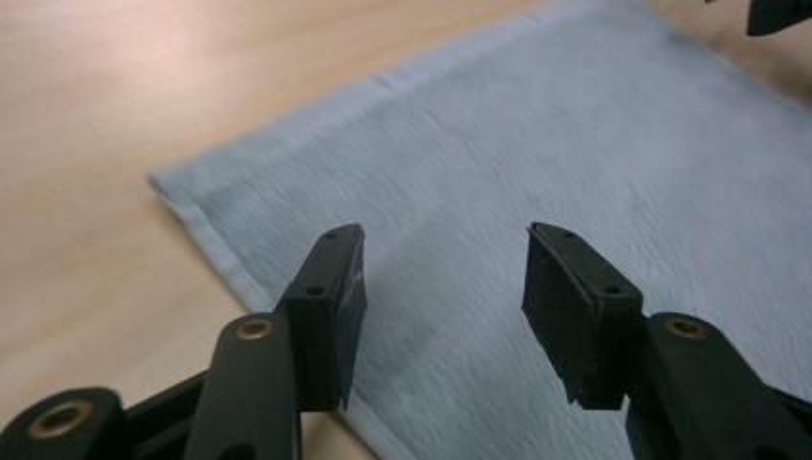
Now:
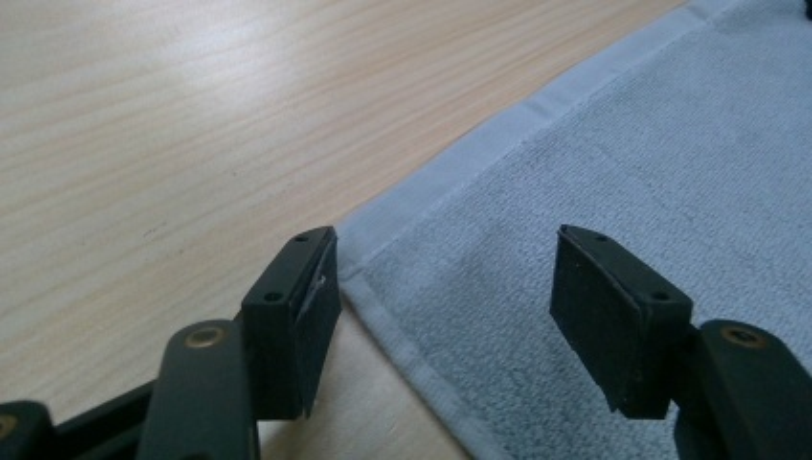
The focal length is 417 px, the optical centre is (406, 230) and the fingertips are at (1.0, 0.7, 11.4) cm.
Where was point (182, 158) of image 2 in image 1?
[51, 101]
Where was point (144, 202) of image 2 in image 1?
out of view
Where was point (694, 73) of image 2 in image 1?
[522, 61]
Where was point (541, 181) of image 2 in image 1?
[372, 137]
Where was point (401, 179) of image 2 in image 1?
[249, 131]
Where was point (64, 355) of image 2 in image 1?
out of view
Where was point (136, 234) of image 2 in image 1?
out of view
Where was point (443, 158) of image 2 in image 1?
[289, 116]
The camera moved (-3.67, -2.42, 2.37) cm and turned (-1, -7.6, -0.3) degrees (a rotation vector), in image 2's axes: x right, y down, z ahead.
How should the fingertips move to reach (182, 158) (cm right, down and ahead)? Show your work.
Same point in image 1: (51, 101)
Lens distortion: small
With the camera's turn undone = (51, 101) rotated by (1, 7.6, 0.3) degrees = (136, 104)
Disparity in y = 104 − 158 = -54 px
Pixels from centre = 104 − 230 = -126 px
Depth = (focal length × move down − pixels from centre × move ahead) / disparity = (417 × (-2.42) − (-126) × 2.37) / (-54) = (-1009.14 − (-298.62)) / (-54) = -710.52 / (-54) = 13.2 cm
Right of the camera = (x − centre x) × depth / focal length = (182 − 406) × 13.2 / 417 = -7.1 cm
Down from the camera = (y − centre y) × depth / focal length = (158 − 230) × 13.2 / 417 = -2.3 cm
Offset = (right, down, depth) − fingertips = (-7.1, -2.3, 13.2) − (1.0, 0.7, 11.4) = (-8.1, -3.0, 1.8) cm
Between the fingers? no
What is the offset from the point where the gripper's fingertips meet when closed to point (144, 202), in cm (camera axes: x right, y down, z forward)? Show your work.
Same point in image 1: out of view, so can't triangulate
Depth by eye ≈ 12.9 cm
Right of the camera = (x − centre x) × depth / focal length = (144 − 406) × 12.9 / 417 = -8.1 cm
Down from the camera = (y − centre y) × depth / focal length = (202 − 230) × 12.9 / 417 = -0.9 cm
Offset = (right, down, depth) − fingertips = (-8.1, -0.9, 12.9) − (1.0, 0.7, 11.4) = (-9.1, -1.6, 1.5) cm
Between the fingers? no
